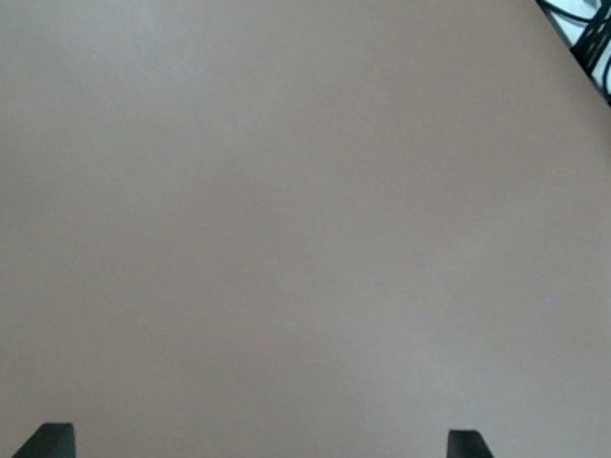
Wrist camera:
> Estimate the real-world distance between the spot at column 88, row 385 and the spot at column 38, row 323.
Going straight from the spot at column 88, row 385 to the spot at column 38, row 323 covers 70 mm.
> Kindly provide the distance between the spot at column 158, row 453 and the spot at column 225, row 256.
Going straight from the spot at column 158, row 453 to the spot at column 225, row 256 covers 186 mm.
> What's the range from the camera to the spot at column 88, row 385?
From the look of it, the spot at column 88, row 385 is 552 mm from the camera.
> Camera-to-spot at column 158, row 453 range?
The distance from the camera to the spot at column 158, row 453 is 563 mm.
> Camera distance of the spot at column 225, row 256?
The camera sees the spot at column 225, row 256 at a depth of 561 mm.
